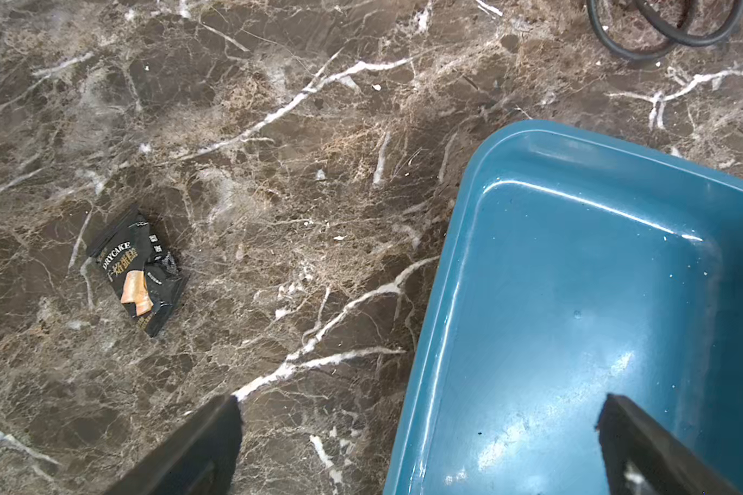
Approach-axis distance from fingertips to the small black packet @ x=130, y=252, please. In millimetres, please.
154

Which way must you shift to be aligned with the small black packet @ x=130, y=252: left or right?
left

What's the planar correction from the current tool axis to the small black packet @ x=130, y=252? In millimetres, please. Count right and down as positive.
[-206, 55]

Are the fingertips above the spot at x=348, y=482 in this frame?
yes

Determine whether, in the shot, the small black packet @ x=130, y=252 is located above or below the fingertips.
above

